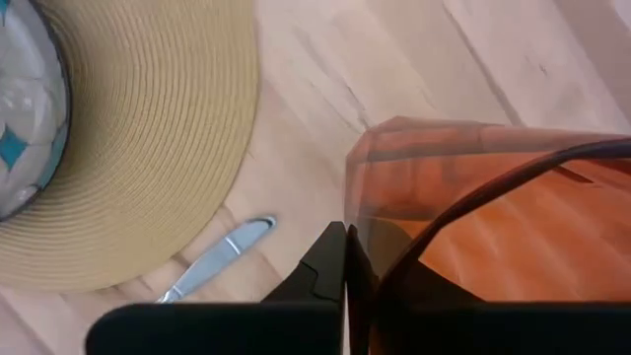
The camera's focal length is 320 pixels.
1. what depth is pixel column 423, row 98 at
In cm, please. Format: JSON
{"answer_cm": 23.4}
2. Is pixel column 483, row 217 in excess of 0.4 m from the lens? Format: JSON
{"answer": false}
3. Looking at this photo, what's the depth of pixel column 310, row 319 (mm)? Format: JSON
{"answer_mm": 34}
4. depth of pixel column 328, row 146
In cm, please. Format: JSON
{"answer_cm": 24.5}
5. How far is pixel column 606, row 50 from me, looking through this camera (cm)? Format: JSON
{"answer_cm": 22.1}
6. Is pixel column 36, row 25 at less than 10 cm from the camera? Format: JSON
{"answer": false}
